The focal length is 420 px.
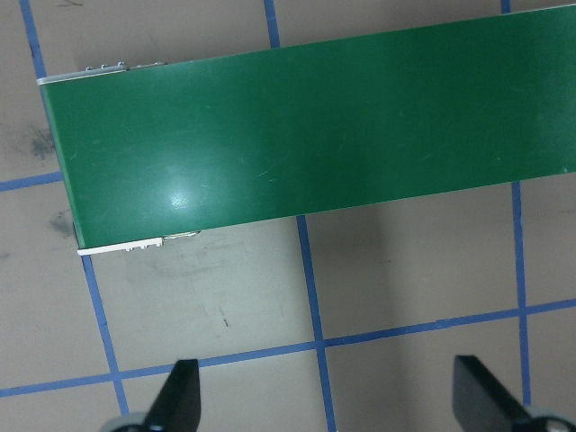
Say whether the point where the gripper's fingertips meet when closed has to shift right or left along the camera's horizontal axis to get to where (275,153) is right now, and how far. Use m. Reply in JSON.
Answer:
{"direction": "left", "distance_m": 0.027}

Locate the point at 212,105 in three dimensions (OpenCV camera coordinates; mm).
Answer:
(-71, -98, 373)

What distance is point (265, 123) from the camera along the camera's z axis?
14.84 inches

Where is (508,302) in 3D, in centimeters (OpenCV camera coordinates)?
(25.2, 10.2, 48.6)

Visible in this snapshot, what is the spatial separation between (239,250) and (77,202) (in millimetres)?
169

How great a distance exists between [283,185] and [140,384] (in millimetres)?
301

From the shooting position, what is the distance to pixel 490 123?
384 millimetres

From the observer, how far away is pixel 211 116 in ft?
1.228

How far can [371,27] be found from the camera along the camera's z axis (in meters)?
0.431

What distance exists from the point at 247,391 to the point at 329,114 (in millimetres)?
333

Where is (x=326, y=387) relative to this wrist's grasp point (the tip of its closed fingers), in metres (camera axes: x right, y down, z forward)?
(0.029, 0.147, 0.336)

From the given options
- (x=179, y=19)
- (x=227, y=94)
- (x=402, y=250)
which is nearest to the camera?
(x=227, y=94)

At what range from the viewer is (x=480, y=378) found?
12.6 cm

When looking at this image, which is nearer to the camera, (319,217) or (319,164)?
(319,164)

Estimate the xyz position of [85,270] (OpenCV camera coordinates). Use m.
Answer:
(-0.230, 0.062, 0.464)

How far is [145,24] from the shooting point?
42.3 cm

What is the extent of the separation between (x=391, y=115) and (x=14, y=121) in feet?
1.267

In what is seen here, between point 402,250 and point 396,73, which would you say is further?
point 402,250

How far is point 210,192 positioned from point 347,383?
28.7 centimetres

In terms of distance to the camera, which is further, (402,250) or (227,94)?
(402,250)

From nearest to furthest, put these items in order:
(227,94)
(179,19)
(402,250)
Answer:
(227,94) → (179,19) → (402,250)

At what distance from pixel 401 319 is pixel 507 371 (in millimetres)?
148

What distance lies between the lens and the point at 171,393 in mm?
121

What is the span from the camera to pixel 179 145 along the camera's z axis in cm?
37.8

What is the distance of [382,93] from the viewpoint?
0.377 meters

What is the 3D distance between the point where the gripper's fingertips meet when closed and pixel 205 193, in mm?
255

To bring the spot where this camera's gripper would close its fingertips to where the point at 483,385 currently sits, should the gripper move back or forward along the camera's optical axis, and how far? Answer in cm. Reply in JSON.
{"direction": "back", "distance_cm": 3.8}
